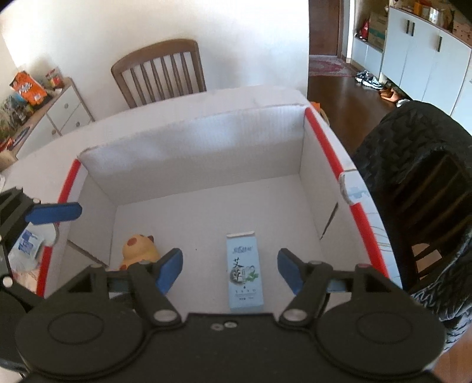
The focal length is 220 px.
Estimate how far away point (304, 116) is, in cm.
20.8
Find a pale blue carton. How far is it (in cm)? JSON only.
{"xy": [244, 281], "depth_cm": 18.8}
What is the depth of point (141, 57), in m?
0.822
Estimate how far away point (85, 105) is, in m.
1.002
